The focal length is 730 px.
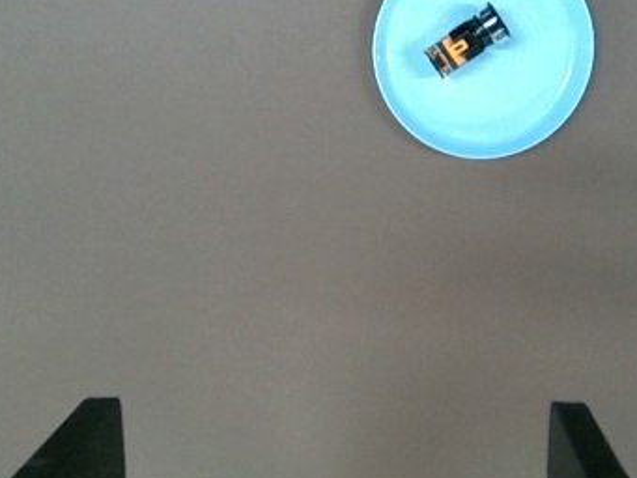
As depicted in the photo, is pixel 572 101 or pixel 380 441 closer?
pixel 572 101

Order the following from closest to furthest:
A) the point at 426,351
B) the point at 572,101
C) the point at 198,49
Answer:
the point at 572,101
the point at 198,49
the point at 426,351

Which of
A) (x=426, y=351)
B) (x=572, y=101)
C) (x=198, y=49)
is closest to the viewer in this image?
(x=572, y=101)

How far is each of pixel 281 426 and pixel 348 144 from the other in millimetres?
282

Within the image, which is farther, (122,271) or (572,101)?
(122,271)

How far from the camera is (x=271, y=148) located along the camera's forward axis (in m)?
0.65

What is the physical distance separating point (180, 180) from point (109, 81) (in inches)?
4.22

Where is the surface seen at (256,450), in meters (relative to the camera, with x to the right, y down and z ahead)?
(-0.058, 0.204, 0.730)

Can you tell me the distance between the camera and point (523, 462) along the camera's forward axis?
699 mm

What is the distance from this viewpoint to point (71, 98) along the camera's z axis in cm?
65.8

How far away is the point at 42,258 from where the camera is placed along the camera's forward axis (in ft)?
2.31

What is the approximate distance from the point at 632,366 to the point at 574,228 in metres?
0.14

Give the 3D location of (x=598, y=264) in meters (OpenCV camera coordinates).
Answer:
(0.253, 0.023, 0.639)

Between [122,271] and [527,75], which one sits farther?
[122,271]

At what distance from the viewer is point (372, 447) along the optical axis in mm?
714

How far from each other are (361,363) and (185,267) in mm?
186

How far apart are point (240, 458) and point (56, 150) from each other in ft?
1.12

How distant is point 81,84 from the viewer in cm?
65.3

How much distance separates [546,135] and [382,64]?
15.2cm

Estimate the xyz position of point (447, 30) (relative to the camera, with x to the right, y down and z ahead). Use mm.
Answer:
(109, -176, 593)

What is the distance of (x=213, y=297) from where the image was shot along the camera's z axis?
69.3 cm

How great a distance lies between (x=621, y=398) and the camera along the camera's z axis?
2.200 feet

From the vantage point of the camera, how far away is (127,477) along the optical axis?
0.76 meters
